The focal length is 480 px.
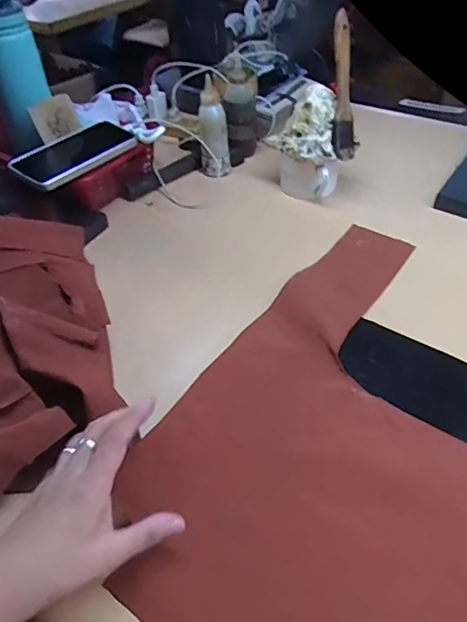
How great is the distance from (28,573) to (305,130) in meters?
0.58

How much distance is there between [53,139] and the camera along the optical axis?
0.65 m

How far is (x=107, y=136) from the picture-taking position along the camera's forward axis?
0.71 metres

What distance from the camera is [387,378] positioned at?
47.4cm

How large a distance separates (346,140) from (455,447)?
420 millimetres

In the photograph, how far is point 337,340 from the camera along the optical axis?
0.50 m

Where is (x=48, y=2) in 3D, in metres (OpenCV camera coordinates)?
(-0.626, -1.051, 1.718)

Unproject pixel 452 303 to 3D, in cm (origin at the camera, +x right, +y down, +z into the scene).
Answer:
(28.1, -0.9, 60.4)

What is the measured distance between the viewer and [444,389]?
1.529 feet

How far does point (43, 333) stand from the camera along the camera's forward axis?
488 millimetres

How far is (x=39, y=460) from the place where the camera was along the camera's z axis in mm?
413

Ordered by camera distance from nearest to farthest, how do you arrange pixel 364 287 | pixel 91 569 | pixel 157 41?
1. pixel 91 569
2. pixel 364 287
3. pixel 157 41

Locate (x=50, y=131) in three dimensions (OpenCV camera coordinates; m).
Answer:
(-0.234, -0.231, 0.643)

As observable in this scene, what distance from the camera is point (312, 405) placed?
0.44 meters

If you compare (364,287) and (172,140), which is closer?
(364,287)

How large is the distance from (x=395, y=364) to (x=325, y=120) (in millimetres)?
342

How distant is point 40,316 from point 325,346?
293 mm

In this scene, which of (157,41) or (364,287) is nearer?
(364,287)

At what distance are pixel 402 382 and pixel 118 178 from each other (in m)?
0.48

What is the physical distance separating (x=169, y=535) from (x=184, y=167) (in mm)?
559

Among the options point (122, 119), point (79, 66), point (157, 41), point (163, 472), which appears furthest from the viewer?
point (157, 41)

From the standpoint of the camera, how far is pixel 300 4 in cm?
101.6

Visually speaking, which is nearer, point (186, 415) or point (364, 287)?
point (186, 415)
